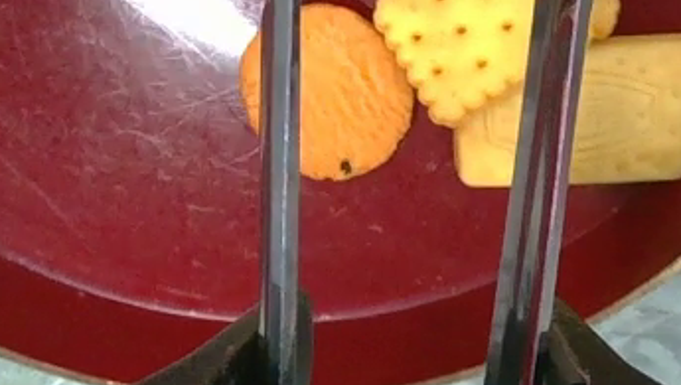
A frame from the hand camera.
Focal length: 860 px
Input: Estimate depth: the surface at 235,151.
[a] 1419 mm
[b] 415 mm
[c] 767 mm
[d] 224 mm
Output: d
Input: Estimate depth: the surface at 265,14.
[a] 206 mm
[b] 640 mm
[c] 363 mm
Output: a
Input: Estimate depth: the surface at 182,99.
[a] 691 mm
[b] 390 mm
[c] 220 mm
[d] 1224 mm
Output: c
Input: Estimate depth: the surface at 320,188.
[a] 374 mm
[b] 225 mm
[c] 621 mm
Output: b
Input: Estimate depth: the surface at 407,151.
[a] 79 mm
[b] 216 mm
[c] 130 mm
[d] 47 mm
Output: b
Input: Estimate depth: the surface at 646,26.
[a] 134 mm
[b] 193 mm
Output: b
